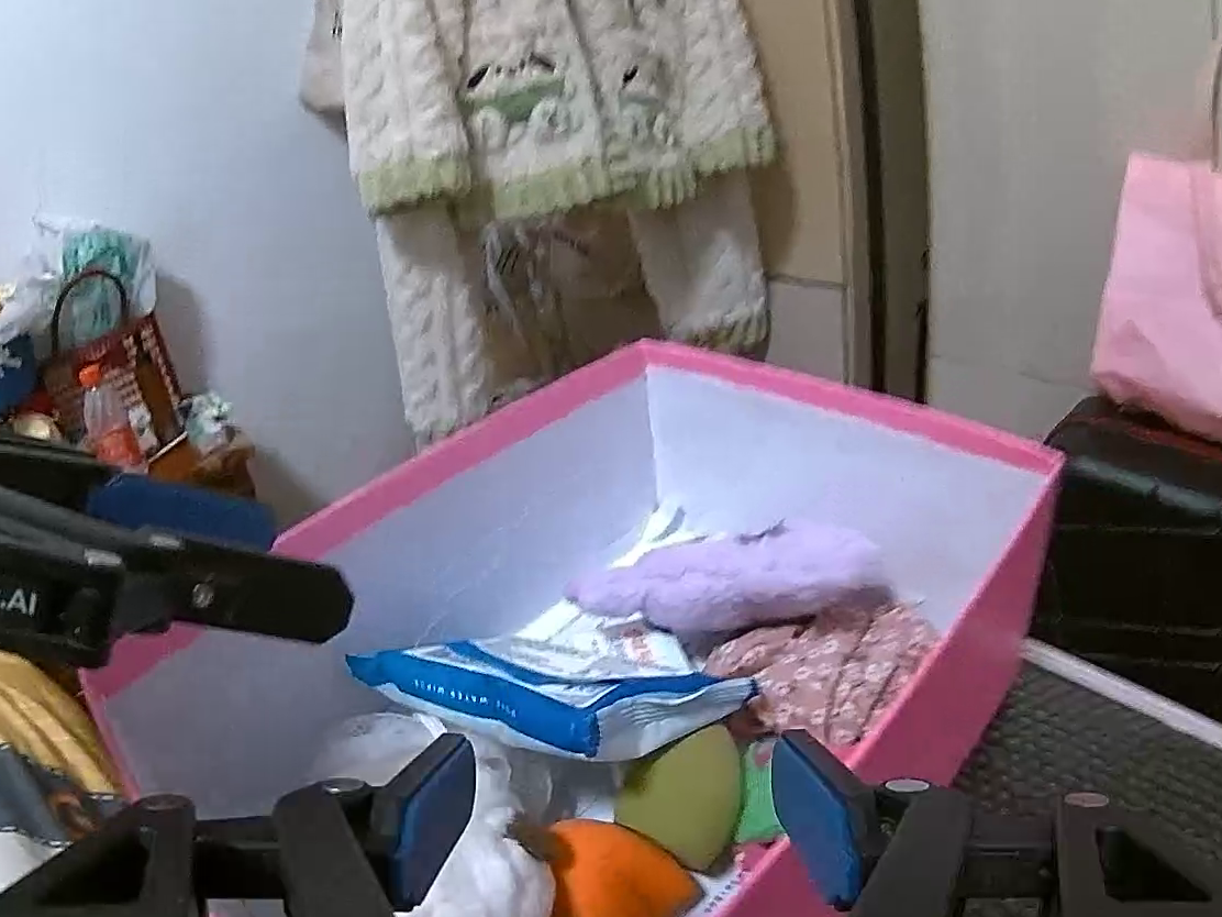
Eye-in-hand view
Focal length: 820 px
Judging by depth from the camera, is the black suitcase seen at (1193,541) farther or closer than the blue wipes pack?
farther
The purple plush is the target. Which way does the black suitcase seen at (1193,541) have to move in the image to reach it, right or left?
left
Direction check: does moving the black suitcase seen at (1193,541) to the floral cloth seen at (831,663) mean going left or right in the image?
left
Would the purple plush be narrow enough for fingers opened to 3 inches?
yes
